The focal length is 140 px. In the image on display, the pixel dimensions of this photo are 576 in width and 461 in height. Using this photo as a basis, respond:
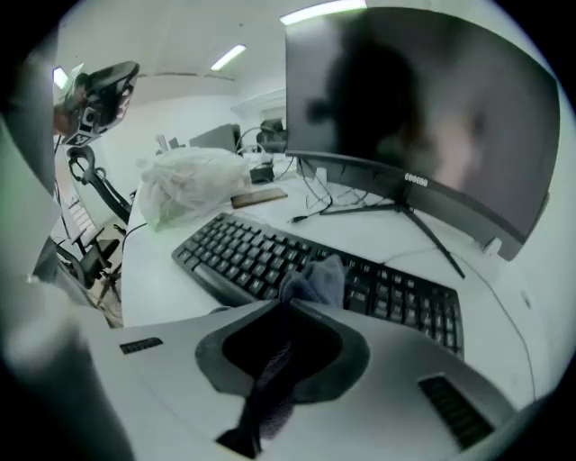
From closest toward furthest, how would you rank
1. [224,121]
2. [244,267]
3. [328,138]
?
[244,267]
[328,138]
[224,121]

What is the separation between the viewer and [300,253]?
179mm

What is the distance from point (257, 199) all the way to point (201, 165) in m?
0.168

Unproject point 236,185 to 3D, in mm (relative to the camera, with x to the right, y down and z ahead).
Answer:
(-150, -129, 364)

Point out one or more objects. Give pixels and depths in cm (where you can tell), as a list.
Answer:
- black keyboard (237, 253): 18.7 cm
- crumpled plastic bag (193, 194): 28.0 cm
- monitor (423, 99)
- dark grey-blue cloth (316, 279)

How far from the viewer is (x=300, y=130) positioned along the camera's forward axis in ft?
0.913

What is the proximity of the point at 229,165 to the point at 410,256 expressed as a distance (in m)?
0.448

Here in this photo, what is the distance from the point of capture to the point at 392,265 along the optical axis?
17.8cm

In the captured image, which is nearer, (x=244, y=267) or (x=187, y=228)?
(x=244, y=267)

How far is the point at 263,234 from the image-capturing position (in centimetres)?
21.4

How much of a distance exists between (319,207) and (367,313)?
252 mm

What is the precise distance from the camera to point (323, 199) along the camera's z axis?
1.177ft

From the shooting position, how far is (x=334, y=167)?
391 mm

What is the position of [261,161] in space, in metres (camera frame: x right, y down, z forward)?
(-0.119, -0.304, 0.550)

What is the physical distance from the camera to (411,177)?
0.616 feet

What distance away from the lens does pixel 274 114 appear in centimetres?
327.8

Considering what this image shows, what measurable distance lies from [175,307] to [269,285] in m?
0.131

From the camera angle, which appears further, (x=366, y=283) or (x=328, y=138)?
(x=328, y=138)
